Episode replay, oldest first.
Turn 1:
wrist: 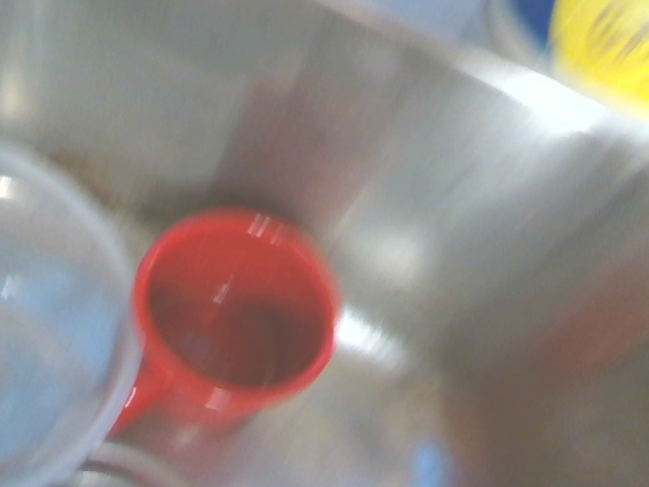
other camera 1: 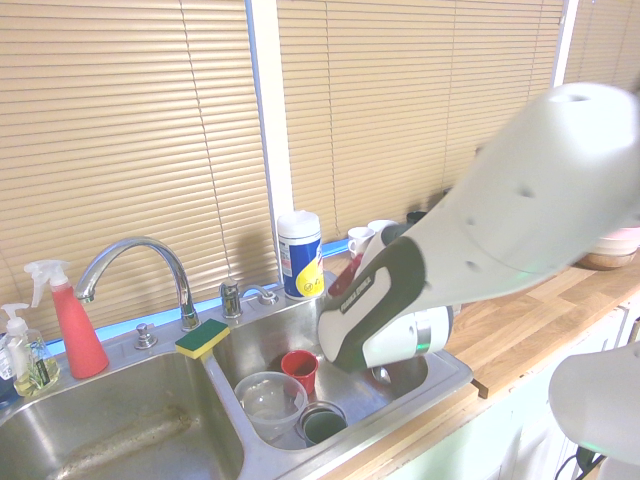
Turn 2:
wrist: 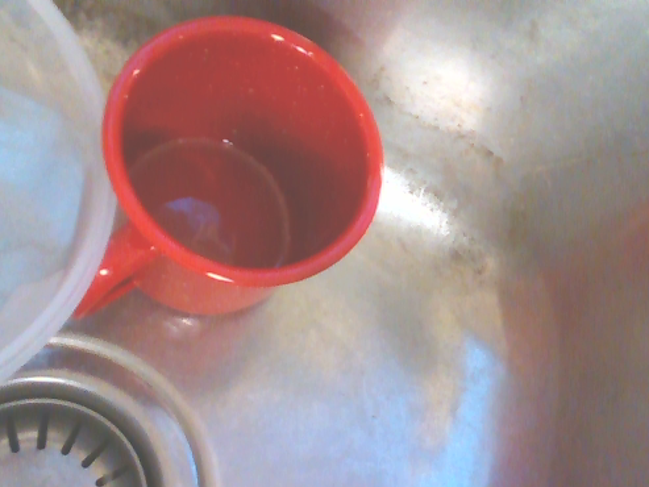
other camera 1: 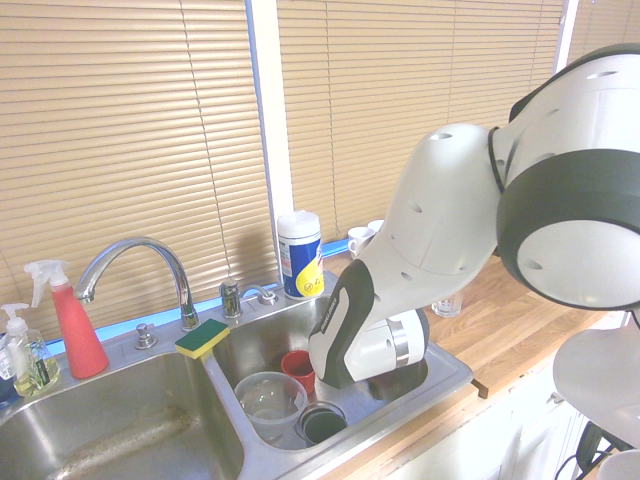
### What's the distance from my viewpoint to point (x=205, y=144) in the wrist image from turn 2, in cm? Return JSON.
{"result_cm": 30.2}

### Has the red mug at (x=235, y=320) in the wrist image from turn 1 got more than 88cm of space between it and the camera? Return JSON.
{"result": false}

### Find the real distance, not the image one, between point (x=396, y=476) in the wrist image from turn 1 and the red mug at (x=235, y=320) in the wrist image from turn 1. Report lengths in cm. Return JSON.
{"result_cm": 11.1}

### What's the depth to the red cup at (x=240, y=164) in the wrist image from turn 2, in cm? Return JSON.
{"result_cm": 30.6}

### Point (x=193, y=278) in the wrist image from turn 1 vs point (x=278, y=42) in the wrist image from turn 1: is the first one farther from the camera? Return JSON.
{"result": true}

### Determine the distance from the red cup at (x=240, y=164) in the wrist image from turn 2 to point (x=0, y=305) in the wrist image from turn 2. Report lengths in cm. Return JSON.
{"result_cm": 10.4}

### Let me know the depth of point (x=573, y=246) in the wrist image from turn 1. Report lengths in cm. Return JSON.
{"result_cm": 33.4}

